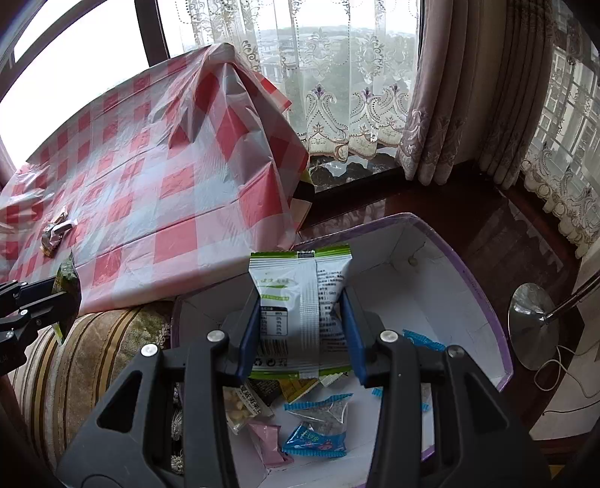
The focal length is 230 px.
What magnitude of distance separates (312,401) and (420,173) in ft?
3.44

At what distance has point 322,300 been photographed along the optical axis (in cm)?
11.1

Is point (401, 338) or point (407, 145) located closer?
point (401, 338)

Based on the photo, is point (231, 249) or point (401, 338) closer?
point (401, 338)

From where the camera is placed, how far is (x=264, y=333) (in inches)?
4.10

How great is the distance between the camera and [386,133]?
100.7 cm

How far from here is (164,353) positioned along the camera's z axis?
71mm

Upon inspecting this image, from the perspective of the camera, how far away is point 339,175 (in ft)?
3.56

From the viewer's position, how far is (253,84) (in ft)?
0.99

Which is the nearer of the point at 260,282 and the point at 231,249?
the point at 260,282

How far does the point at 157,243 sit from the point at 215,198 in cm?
8.8

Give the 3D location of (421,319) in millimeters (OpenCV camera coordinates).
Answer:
(170, 124, 288)

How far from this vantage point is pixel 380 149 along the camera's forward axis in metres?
1.11

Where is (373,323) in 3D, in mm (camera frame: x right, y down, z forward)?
(30, 38, 90)

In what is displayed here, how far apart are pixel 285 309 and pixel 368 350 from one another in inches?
1.88

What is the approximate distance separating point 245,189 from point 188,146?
180mm

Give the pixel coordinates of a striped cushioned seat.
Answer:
[86,357]

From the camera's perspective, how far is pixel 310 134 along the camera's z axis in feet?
3.12
